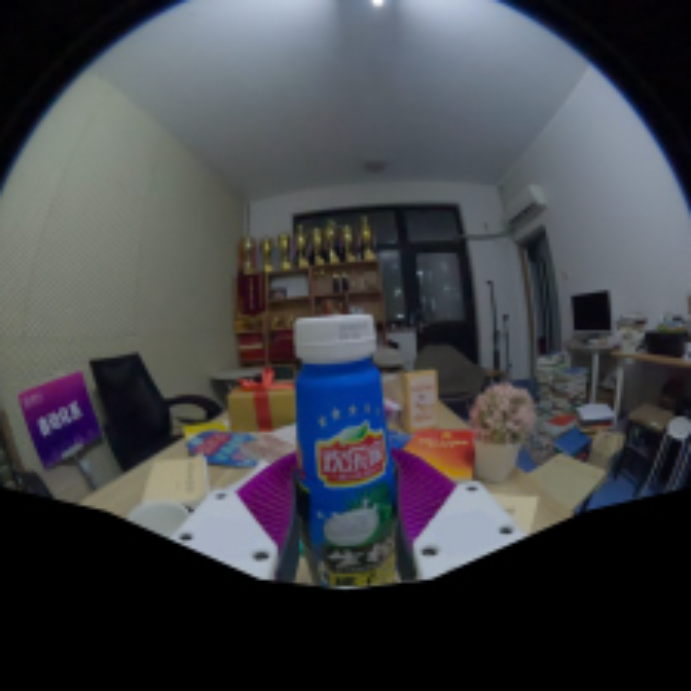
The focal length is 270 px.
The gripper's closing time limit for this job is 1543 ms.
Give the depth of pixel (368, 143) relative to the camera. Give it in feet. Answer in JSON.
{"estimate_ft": 7.6}
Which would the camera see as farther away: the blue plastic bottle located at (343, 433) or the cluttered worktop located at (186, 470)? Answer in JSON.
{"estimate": "cluttered worktop"}
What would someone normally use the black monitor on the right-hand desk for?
It is used to display what a computer is showing.
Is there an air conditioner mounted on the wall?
Yes, on the right wall.
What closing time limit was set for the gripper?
1543 ms
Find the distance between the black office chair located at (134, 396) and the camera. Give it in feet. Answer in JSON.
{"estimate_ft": 3.8}
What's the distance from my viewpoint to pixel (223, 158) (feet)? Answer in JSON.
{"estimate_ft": 7.2}
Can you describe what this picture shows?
A blue bottle with a white cap is held in a gripper above a cluttered table in an office, with shelves topped by gold trophies in the background.
